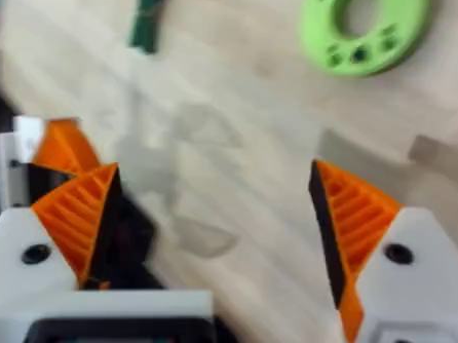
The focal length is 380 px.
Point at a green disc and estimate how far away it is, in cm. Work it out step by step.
Position in the image: (360, 55)
Edges: (301, 24), (423, 24)
Apparent size = 423 - 301 = 122 px
True size: about 8.5 cm
Depth = focal length * true size / apparent size = 380 * 8.5 / 122 = 26.5 cm
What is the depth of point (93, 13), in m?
0.544
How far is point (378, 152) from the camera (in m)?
0.289
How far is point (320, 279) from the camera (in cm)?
34.4
